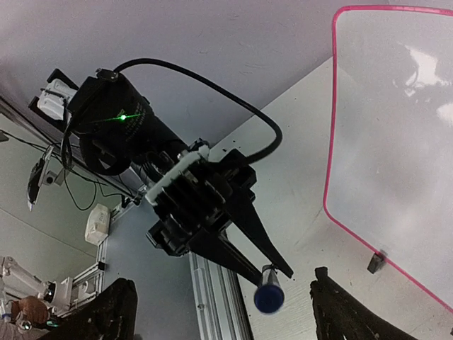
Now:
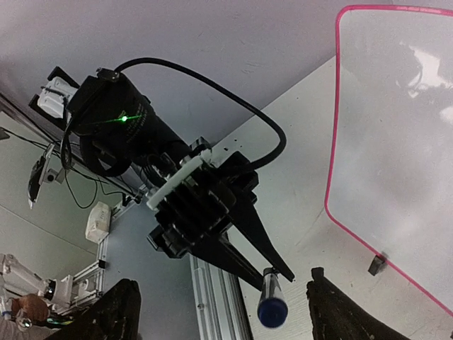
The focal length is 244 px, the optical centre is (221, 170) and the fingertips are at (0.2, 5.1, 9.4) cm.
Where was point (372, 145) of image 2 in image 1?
[370, 143]
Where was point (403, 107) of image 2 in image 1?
[400, 105]
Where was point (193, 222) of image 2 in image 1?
[191, 213]
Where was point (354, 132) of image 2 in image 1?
[352, 131]
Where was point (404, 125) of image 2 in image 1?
[401, 123]
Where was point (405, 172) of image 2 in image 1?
[403, 169]
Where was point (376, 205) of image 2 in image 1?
[374, 202]
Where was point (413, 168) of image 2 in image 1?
[410, 165]
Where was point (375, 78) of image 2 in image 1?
[372, 78]
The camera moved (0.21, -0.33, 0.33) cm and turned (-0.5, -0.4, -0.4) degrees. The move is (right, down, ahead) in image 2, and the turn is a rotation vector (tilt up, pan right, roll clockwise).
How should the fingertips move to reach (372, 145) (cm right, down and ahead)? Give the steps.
In image 1: (370, 143)
Lens distortion: too large to triangulate
Estimated depth ≈ 24.9 cm
Right of the camera ≈ 17.8 cm
Down from the camera ≈ -2.9 cm
From the fingertips = (right, down, depth) - fingertips = (17.8, -2.9, 24.9) - (0.2, 5.1, 9.4) = (17.6, -8.0, 15.5) cm
Would closing now pinch that exact spot? no
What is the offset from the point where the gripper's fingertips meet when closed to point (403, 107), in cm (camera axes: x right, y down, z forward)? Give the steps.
In image 1: (400, 105)
Lens distortion: too large to triangulate
Estimated depth ≈ 19.6 cm
Right of the camera ≈ 18.7 cm
Down from the camera ≈ -6.4 cm
From the fingertips = (right, down, depth) - fingertips = (18.7, -6.4, 19.6) - (0.2, 5.1, 9.4) = (18.5, -11.5, 10.2) cm
Would closing now pinch that exact spot? no
